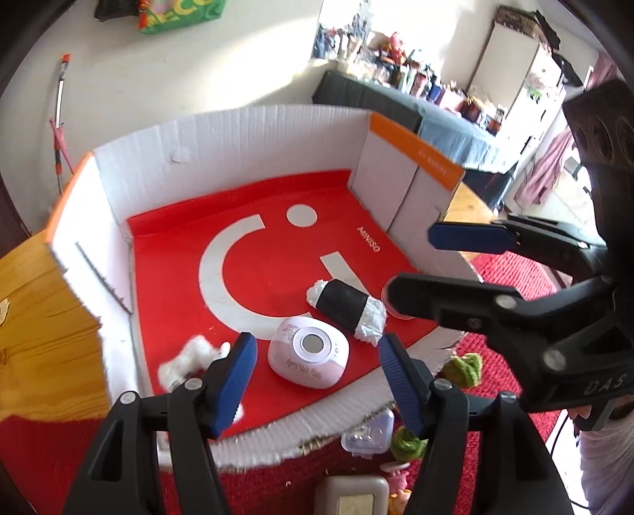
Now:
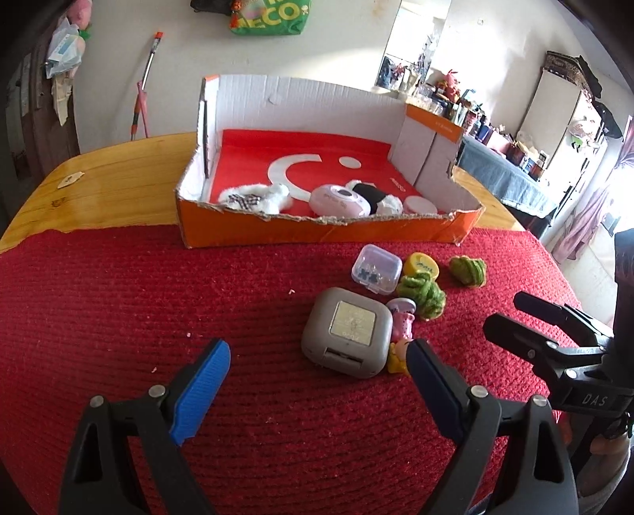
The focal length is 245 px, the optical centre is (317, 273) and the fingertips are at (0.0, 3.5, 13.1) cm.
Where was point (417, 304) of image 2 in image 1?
[411, 461]
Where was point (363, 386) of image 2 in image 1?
out of view
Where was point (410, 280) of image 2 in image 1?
[403, 444]
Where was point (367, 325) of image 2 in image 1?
[367, 506]
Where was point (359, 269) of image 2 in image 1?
[348, 437]
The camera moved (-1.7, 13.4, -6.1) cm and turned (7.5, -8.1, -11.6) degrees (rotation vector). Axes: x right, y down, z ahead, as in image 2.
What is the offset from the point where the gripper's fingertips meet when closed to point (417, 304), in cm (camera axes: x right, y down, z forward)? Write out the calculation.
In image 1: (411, 461)
Lens distortion: too large to triangulate
Depth ≈ 16.4 cm
Right of the camera ≈ 7.1 cm
Down from the camera ≈ 2.2 cm
Offset = (right, down, depth) - fingertips = (7.1, 2.2, 16.4) - (0.0, 3.5, 13.1) = (7.1, -1.3, 3.3) cm
If I closed now, would that point be between the fingertips? no
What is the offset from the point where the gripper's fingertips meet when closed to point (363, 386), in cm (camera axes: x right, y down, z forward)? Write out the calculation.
In image 1: out of view, so can't triangulate
Depth ≈ 13.1 cm
Right of the camera ≈ 2.7 cm
Down from the camera ≈ 6.7 cm
Offset = (right, down, depth) - fingertips = (2.7, 6.7, 13.1) - (0.0, 3.5, 13.1) = (2.7, 3.2, 0.0) cm
If I closed now, would that point be between the fingertips? no
